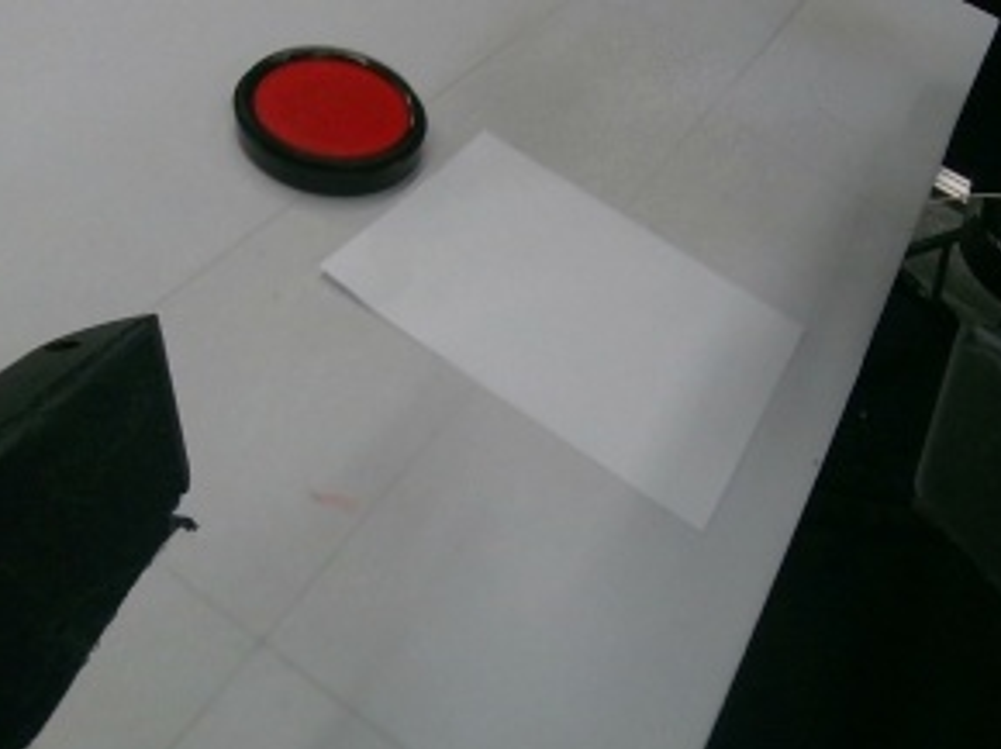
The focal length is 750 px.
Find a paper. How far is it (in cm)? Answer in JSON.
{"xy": [588, 322], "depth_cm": 26.3}
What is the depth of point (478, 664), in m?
0.19
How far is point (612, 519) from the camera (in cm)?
22.4
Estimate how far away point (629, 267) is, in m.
0.28
